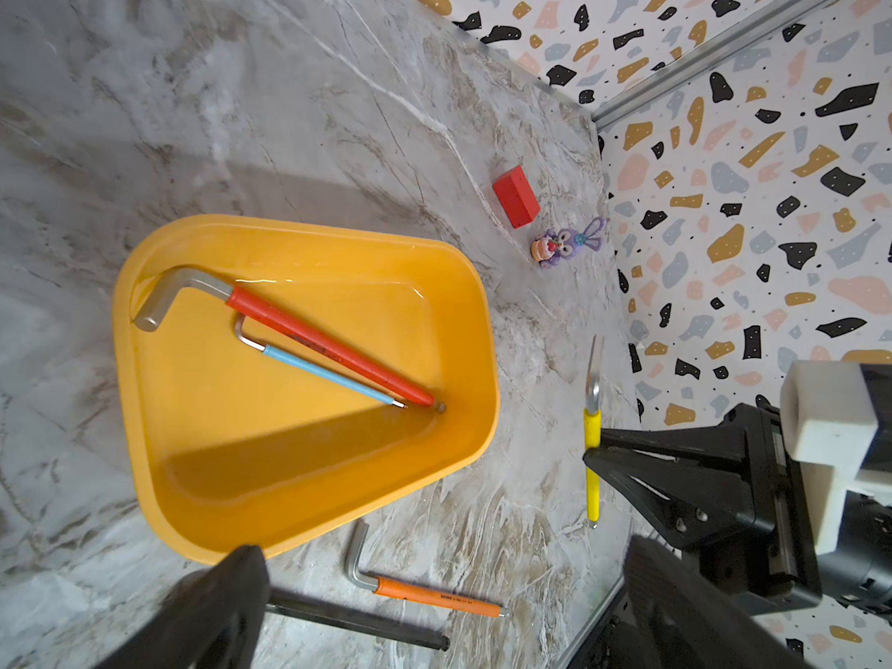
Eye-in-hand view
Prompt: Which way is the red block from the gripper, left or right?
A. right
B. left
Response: A. right

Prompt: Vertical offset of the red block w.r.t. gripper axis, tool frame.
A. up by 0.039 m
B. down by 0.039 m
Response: A. up by 0.039 m

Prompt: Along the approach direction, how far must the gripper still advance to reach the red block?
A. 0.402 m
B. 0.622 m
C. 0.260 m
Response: A. 0.402 m

